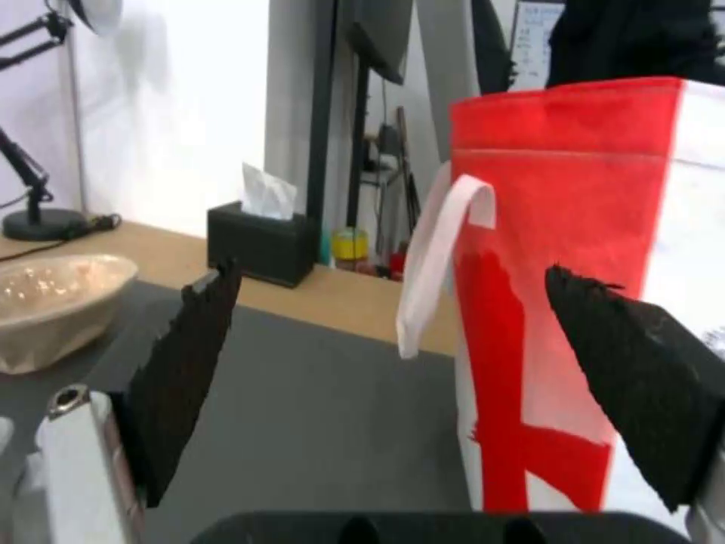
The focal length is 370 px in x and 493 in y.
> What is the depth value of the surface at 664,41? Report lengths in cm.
84.5 centimeters
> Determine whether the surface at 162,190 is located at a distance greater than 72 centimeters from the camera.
Yes
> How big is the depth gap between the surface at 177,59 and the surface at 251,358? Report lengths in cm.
35.4 centimeters
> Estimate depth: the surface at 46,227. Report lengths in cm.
79.4 centimeters
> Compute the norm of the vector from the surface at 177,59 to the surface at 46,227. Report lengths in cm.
40.4 centimeters
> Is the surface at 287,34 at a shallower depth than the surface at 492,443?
No
